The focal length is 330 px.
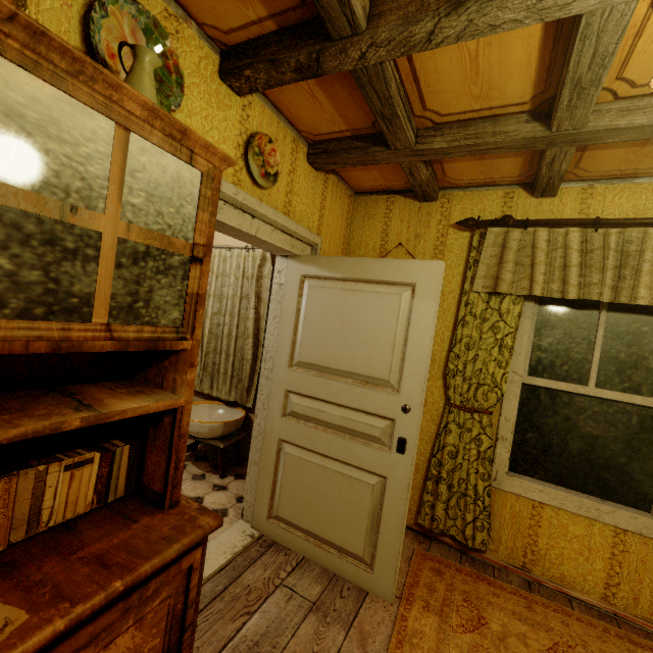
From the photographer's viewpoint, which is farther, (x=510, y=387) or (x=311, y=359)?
(x=510, y=387)

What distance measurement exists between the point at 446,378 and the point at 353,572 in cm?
154

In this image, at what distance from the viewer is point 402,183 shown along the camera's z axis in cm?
279

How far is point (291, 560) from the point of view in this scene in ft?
7.41

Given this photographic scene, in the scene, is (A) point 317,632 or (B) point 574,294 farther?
(B) point 574,294

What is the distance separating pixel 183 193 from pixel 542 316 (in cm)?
258

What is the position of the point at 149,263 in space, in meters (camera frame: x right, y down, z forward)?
(-0.52, -0.18, 0.96)

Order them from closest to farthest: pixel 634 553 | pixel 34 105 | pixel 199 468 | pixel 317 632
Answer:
pixel 34 105 < pixel 317 632 < pixel 634 553 < pixel 199 468

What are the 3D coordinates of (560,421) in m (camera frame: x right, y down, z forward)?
(1.73, 0.71, 2.41)

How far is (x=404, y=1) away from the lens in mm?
1190

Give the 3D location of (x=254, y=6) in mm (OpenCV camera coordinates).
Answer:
(-297, -1319, 1347)

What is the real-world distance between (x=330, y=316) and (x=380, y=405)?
67cm

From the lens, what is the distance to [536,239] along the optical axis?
2.29m

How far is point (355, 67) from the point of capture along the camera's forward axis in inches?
56.4

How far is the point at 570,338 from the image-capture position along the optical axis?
2.41 m

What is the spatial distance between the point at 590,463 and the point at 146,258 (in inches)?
118

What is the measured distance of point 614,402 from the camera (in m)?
2.28

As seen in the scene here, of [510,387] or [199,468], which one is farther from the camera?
[199,468]

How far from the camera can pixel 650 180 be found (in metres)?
2.17

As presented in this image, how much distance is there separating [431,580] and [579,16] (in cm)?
301

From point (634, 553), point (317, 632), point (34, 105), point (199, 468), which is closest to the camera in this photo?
point (34, 105)

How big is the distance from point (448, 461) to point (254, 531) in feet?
5.16

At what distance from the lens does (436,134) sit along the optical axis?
77.0 inches
